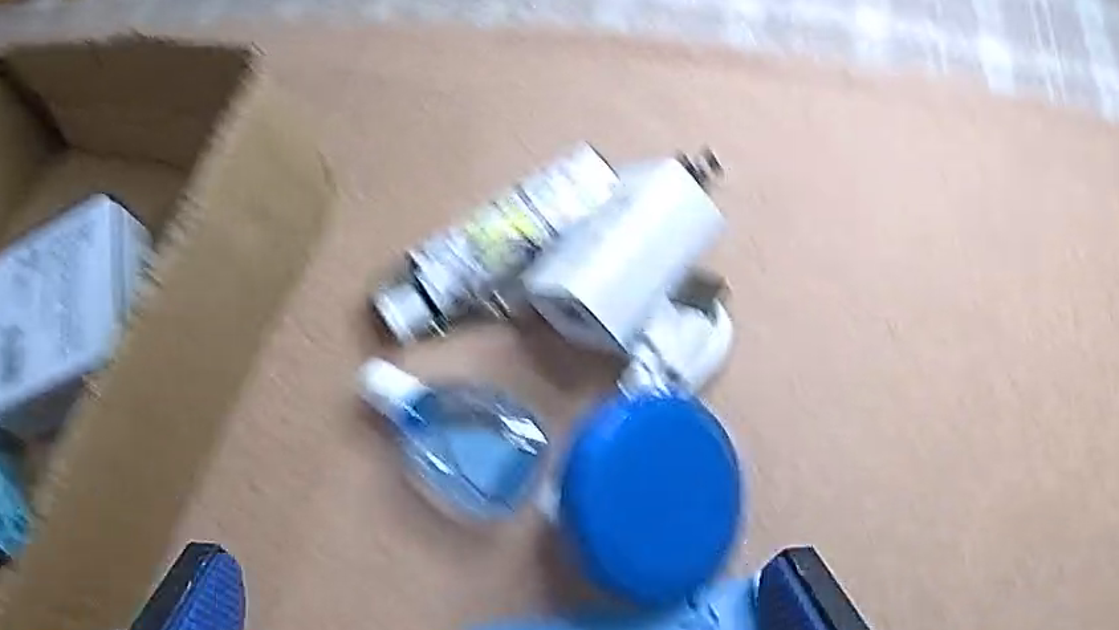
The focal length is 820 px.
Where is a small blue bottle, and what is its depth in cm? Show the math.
Position in the image: (475, 446)
Edge pixels: (431, 499), (461, 385)
Size in pixels = sqrt((461 - 431)**2 + (499 - 385)**2) = 118 px
True size ~ 3.2 cm
Depth = focal length * true size / size in pixels = 820 * 3.2 / 118 = 22.2 cm
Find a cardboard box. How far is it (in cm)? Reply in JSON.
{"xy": [187, 134], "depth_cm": 27.4}
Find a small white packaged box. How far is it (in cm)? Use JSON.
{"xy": [55, 296], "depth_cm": 24.3}
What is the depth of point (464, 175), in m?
0.266
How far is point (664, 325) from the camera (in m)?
0.213
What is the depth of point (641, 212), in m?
0.206
